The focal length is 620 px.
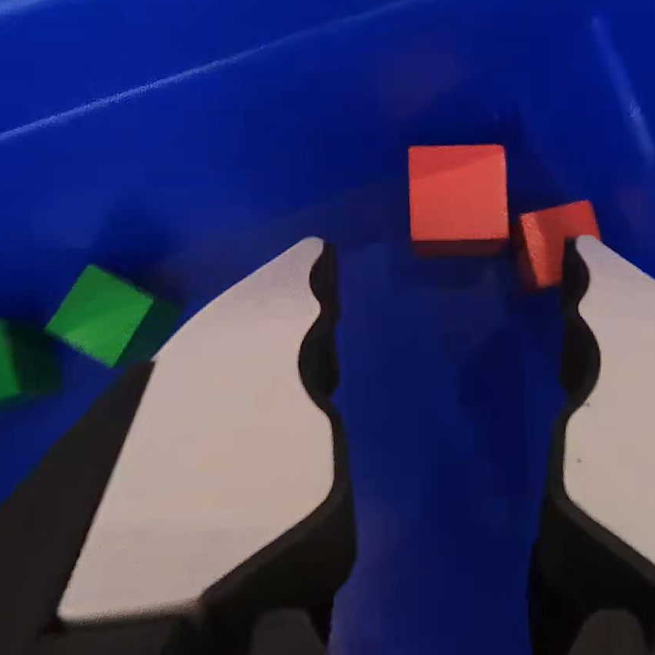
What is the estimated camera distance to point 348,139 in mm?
157

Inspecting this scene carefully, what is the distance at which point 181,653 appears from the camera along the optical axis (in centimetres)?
6.6

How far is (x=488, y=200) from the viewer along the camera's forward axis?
151mm

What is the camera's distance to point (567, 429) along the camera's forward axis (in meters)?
0.077

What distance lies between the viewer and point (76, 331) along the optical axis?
17.6 cm

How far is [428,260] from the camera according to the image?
0.599 feet

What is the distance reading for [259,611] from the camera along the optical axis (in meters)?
0.071

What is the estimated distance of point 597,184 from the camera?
0.499ft
